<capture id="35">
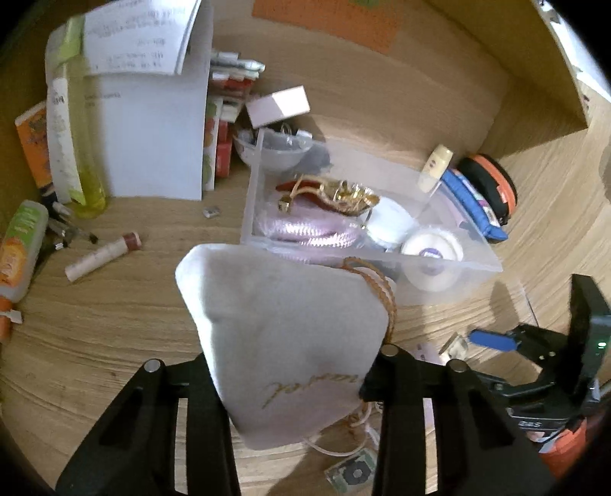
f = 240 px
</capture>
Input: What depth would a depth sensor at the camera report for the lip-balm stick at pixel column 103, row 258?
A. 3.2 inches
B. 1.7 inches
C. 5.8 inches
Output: C
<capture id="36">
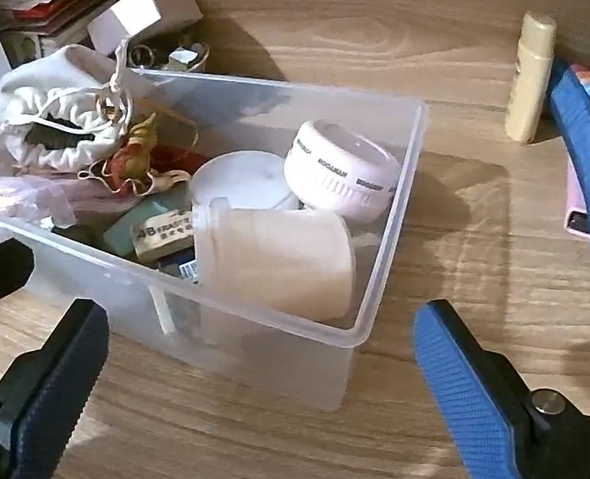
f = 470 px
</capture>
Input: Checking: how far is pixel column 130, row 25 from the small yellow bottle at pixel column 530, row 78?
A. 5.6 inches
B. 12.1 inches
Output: B
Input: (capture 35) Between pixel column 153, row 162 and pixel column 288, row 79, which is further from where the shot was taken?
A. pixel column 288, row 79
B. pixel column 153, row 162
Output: A
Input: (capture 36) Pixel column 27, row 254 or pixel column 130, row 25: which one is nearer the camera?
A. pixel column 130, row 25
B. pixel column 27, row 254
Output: B
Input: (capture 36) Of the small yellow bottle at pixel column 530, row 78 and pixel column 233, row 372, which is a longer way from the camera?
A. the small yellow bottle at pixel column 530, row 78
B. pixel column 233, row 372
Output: A
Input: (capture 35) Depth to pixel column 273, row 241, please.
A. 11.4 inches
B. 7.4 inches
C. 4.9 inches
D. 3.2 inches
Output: C
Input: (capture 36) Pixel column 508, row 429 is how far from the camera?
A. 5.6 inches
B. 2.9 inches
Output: B
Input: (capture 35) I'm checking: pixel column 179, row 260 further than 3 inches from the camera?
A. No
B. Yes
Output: B
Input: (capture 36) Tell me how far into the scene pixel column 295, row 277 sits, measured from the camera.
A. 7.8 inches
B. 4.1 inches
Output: A
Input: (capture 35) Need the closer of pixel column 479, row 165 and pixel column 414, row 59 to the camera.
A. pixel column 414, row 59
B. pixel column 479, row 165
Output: A
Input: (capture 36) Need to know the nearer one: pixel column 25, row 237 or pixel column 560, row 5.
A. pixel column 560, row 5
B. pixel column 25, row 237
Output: B
